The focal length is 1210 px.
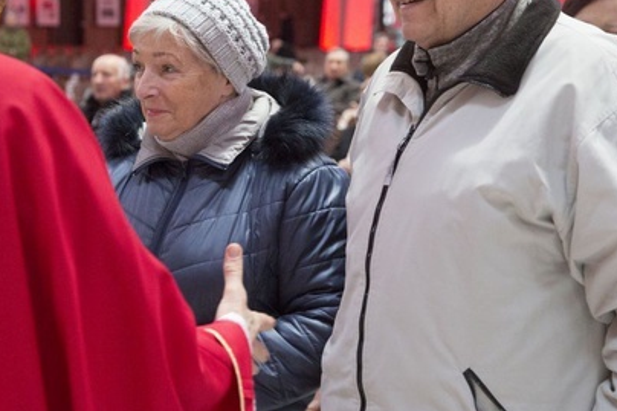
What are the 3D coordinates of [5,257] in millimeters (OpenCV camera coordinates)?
(-413, 71, 1637)

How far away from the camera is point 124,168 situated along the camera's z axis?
3.03 m

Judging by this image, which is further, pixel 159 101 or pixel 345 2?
pixel 345 2

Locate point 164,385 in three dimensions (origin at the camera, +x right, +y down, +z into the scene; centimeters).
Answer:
(-21, 26, 179)

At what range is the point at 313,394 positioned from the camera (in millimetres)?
2953

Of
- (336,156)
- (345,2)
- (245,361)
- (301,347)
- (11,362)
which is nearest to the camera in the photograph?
(11,362)

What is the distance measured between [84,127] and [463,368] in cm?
80

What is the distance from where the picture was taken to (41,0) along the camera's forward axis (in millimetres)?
17912

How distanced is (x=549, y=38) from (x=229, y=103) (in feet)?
3.16

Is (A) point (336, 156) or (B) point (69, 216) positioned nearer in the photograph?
(B) point (69, 216)

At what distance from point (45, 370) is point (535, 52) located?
101 cm

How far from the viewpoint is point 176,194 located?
2.86 meters

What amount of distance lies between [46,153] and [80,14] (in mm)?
17195

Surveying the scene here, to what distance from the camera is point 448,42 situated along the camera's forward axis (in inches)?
89.8

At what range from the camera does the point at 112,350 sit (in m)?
1.74

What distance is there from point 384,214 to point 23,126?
81cm

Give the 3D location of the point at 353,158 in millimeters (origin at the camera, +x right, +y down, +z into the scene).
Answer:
(92, -97, 2501)

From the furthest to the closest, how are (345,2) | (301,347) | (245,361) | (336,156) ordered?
(345,2)
(336,156)
(301,347)
(245,361)

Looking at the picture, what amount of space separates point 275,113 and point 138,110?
17.2 inches

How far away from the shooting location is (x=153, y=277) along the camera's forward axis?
5.88ft

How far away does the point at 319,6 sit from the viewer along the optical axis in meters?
20.6

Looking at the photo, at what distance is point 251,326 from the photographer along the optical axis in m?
2.18

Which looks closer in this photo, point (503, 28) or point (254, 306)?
point (503, 28)
